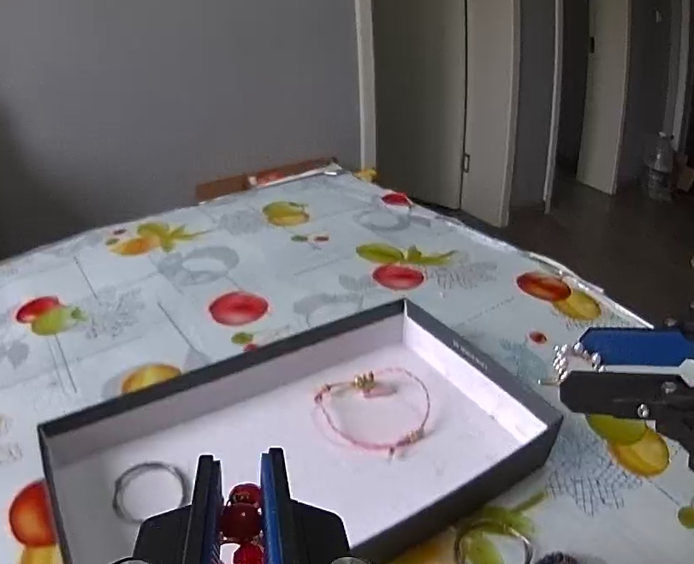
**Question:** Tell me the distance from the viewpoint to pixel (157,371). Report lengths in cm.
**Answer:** I'd say 39.9 centimetres.

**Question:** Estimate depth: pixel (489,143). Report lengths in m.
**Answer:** Somewhere near 2.480 metres.

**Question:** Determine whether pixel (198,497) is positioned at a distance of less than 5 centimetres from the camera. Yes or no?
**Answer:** no

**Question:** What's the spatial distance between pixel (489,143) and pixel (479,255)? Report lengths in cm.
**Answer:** Approximately 207.8 centimetres.

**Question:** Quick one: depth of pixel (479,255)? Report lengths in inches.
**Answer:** Estimated at 23.2 inches.

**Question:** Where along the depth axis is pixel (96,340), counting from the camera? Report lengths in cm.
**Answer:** 43.4 centimetres or so.

